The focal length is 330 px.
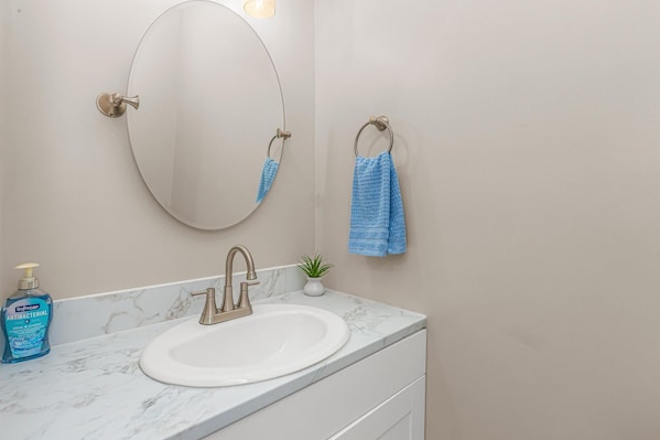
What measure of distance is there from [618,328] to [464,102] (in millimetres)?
707

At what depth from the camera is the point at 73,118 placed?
86cm

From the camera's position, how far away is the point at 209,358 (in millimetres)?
913

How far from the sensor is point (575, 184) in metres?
0.84

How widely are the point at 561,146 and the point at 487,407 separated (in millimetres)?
757

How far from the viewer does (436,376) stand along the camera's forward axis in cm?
109

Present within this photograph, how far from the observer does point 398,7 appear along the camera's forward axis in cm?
118

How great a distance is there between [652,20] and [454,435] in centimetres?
119

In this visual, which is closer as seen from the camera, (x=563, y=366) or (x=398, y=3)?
(x=563, y=366)

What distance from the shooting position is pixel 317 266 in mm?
1354

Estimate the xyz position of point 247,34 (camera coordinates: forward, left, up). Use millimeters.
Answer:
(1226, 307, 684)

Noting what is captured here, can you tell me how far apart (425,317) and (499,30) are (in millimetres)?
885

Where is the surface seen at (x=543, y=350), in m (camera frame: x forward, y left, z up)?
(0.89, -0.56, -0.34)

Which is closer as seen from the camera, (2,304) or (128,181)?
(2,304)

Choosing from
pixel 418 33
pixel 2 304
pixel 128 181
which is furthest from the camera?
pixel 418 33

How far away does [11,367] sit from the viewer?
722mm

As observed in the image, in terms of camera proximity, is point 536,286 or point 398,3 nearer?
point 536,286

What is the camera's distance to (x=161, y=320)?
3.31 feet

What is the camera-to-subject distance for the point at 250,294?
1.23 meters

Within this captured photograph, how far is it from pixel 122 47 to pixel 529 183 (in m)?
1.19

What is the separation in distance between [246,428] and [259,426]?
0.10 ft

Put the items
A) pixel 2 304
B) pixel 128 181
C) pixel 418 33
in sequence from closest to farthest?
pixel 2 304 < pixel 128 181 < pixel 418 33

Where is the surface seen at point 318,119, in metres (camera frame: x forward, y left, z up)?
(1.47, 0.05, 0.44)
